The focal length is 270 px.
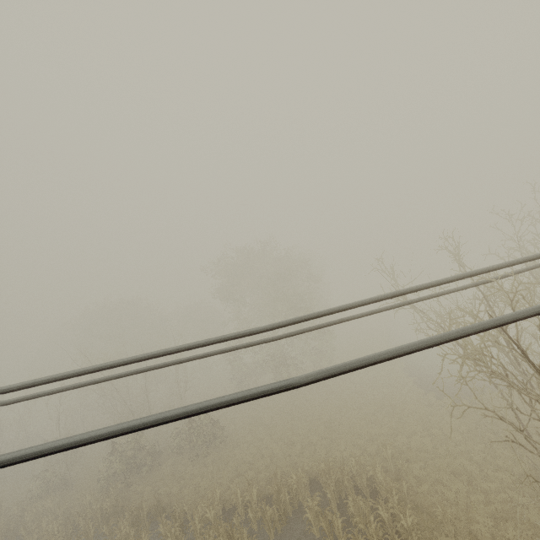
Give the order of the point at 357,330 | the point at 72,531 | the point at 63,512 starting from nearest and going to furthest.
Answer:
1. the point at 72,531
2. the point at 63,512
3. the point at 357,330

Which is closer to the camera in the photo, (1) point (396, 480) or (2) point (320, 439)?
(1) point (396, 480)

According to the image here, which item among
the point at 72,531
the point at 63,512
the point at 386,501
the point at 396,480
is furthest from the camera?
the point at 63,512

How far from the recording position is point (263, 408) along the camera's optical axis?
93.6 ft

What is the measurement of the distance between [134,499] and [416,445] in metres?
19.9

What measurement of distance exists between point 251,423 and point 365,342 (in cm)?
2325

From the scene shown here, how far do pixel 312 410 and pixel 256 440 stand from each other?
576 centimetres

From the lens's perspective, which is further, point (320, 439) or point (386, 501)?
point (320, 439)

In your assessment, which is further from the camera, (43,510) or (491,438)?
(43,510)

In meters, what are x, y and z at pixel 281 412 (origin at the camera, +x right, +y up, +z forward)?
(1.12, -14.03, 26.64)

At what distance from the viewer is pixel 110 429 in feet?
5.41

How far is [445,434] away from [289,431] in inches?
433

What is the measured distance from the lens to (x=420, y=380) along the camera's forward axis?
25328mm

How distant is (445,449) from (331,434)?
7287 millimetres

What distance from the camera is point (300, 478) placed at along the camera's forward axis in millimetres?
14969

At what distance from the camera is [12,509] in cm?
2303

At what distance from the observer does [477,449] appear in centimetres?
1470

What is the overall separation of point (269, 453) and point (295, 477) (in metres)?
5.36
